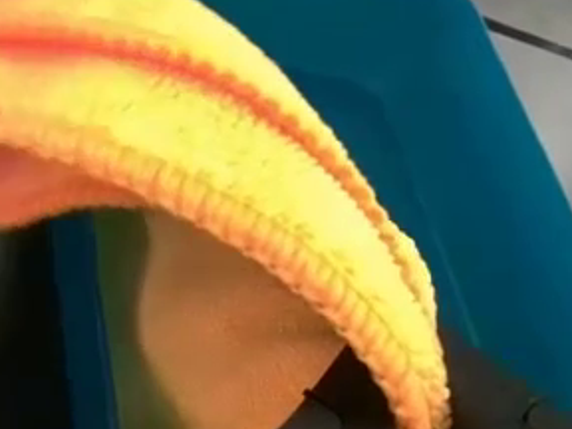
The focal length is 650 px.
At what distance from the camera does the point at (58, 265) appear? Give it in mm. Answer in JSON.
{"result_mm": 214}
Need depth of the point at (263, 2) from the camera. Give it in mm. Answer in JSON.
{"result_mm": 276}
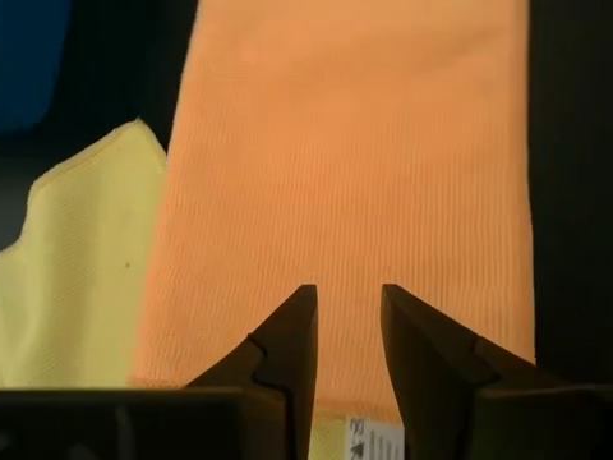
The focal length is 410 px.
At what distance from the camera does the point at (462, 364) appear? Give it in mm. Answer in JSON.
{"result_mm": 64}
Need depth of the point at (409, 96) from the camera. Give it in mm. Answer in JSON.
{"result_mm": 171}
